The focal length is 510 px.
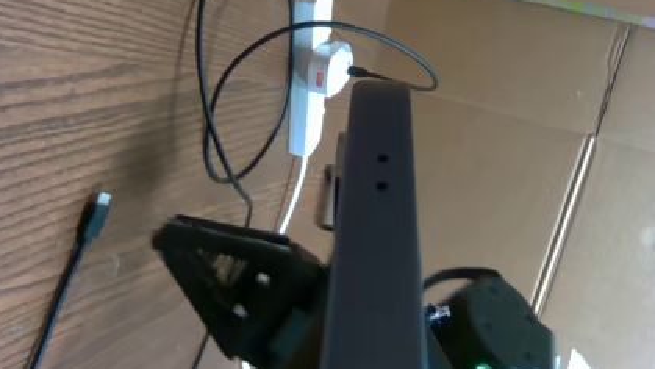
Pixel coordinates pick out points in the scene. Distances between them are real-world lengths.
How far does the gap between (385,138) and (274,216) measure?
57.4cm

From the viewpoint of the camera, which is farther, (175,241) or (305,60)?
(305,60)

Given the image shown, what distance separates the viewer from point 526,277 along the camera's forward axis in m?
1.012

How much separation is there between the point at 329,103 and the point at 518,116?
1.381 feet

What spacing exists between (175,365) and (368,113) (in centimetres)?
46.4

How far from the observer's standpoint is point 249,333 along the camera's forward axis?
0.282m

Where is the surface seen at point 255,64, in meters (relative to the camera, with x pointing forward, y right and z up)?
(0.481, -0.068, 0.114)

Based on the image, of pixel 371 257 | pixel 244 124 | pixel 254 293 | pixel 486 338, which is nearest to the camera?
pixel 371 257

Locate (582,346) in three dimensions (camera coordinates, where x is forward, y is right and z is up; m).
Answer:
(1.002, 0.506, -0.320)

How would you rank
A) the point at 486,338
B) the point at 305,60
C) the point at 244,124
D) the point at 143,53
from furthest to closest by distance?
the point at 305,60
the point at 244,124
the point at 143,53
the point at 486,338

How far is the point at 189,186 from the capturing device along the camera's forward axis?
427mm

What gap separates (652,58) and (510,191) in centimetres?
35.2

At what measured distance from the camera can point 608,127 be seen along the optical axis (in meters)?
0.929

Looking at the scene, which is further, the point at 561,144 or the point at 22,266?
the point at 561,144

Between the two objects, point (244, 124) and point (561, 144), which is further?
point (561, 144)

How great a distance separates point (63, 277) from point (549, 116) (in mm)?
891

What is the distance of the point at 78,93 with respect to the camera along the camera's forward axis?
0.276m

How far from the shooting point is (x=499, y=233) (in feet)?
3.323

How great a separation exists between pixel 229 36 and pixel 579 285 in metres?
0.871

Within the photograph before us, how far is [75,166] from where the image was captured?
29.1cm

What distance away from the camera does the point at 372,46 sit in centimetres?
94.1

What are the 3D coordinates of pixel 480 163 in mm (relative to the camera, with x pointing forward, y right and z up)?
(1001, 305, 43)

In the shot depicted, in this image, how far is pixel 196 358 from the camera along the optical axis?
1.794 feet
